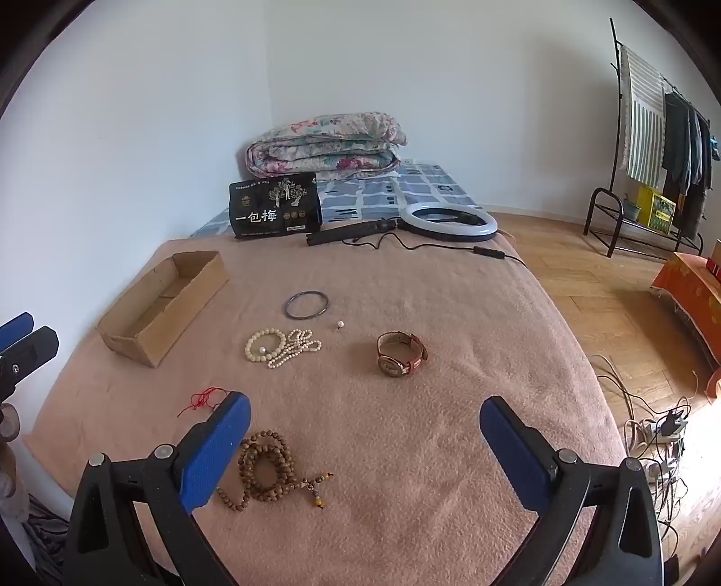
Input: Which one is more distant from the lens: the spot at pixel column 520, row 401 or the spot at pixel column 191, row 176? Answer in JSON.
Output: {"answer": "spot at pixel column 191, row 176"}
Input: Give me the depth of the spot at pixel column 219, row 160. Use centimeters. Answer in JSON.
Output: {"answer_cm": 94.4}
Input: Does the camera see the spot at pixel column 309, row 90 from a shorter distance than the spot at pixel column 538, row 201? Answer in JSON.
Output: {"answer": true}
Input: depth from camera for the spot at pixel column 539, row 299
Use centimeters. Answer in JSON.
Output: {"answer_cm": 41.5}
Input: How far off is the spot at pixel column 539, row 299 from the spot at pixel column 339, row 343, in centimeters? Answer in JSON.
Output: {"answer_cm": 35.1}
